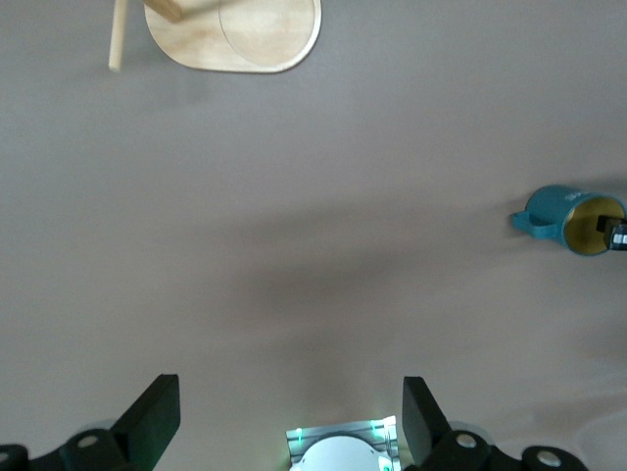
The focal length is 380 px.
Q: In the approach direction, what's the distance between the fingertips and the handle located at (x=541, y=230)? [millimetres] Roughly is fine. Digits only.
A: 328
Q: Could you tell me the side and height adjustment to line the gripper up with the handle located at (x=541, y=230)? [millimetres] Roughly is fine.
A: right: 300, up: 46
